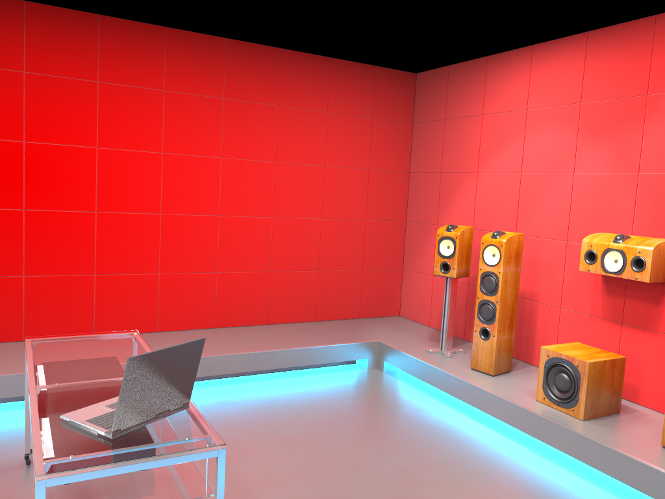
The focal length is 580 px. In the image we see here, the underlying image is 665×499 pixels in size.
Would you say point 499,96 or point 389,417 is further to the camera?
point 499,96

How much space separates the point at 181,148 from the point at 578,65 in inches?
123

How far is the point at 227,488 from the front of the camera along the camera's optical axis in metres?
2.91

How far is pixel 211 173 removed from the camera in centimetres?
493

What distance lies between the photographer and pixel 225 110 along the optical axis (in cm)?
493

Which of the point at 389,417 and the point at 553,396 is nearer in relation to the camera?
the point at 553,396

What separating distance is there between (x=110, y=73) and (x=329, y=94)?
6.34ft

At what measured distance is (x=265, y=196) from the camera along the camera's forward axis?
5194 mm

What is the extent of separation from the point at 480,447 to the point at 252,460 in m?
1.40

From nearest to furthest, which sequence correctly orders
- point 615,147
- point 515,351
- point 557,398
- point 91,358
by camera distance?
1. point 91,358
2. point 557,398
3. point 615,147
4. point 515,351

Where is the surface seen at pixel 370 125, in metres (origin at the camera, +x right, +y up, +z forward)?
(0.37, 1.22, 5.64)

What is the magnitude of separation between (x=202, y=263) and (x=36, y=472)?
342 cm

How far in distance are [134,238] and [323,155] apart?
1873 mm

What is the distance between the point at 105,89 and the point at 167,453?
11.5 feet

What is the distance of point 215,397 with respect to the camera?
413 cm

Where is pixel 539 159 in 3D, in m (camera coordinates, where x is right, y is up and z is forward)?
(1.60, 0.70, 4.47)

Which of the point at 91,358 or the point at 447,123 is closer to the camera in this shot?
the point at 91,358

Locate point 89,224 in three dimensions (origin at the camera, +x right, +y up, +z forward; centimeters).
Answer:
(-190, 20, 451)

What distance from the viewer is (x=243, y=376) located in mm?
4624

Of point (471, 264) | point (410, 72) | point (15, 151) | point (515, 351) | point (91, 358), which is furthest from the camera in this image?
point (410, 72)

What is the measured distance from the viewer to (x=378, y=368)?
501 cm

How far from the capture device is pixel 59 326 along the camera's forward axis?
4492 millimetres

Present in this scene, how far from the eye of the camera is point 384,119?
571 cm
